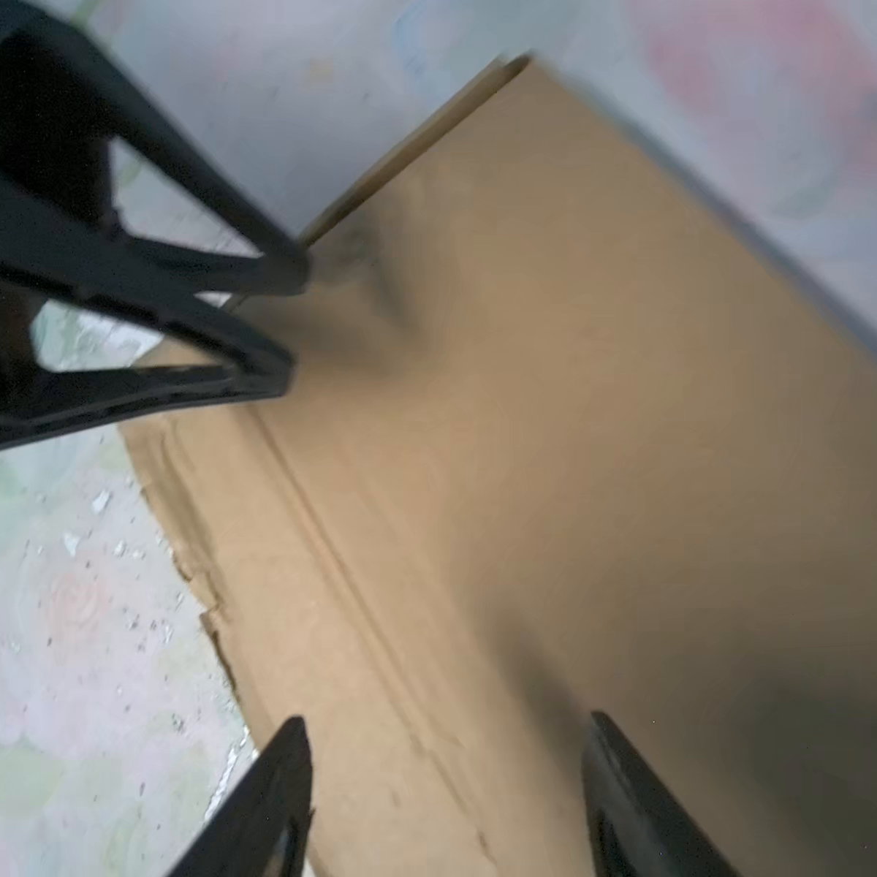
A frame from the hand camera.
<question>What's the left-right and up-down distance between where the gripper is pointing and the paper box at pixel [636, 455]?</question>
<answer>Right 0.060 m and up 0.022 m</answer>
<question>Determine if the end effector, advanced 0.04 m along its pointing direction, would still be short of the paper box at pixel [636, 455]. True or false?</question>
<answer>True</answer>
